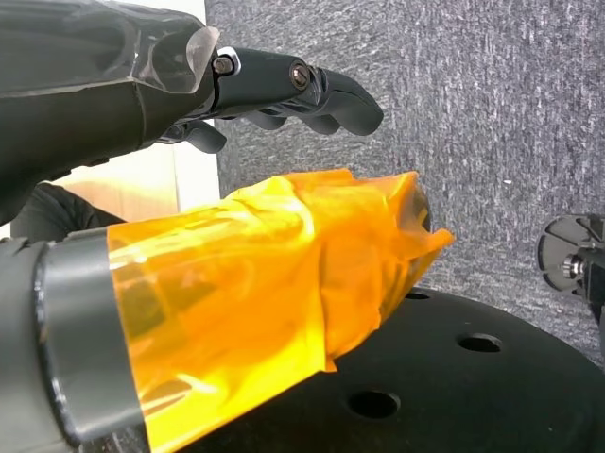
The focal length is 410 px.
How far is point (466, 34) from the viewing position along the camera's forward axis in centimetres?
54.7

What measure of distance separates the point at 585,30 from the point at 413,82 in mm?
206

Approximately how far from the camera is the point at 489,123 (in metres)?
0.542

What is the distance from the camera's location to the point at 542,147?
1.642 ft

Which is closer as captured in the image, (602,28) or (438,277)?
(602,28)

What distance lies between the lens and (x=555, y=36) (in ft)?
1.570

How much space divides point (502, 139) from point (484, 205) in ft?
0.283

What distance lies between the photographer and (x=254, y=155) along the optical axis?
0.901 m

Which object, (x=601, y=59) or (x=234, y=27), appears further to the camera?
(x=234, y=27)

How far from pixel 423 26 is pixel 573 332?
0.441 m

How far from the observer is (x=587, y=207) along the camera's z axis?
0.475 m

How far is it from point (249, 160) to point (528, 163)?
22.42 inches

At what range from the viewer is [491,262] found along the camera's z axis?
1.854 ft

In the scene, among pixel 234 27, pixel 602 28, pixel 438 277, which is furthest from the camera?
pixel 234 27

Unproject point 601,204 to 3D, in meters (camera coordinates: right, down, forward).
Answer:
(0.320, -0.024, 0.466)

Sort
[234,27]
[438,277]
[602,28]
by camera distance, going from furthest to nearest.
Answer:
1. [234,27]
2. [438,277]
3. [602,28]

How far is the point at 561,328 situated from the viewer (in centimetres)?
51.2

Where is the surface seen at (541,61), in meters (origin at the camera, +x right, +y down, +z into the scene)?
(0.272, -0.189, 0.491)

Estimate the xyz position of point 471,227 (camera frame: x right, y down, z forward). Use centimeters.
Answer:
(22.8, 0.2, 57.8)

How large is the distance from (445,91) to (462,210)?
16.6cm

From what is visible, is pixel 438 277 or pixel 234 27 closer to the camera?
pixel 438 277

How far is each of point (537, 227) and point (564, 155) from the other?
8.9cm

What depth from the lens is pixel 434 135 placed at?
0.597 m
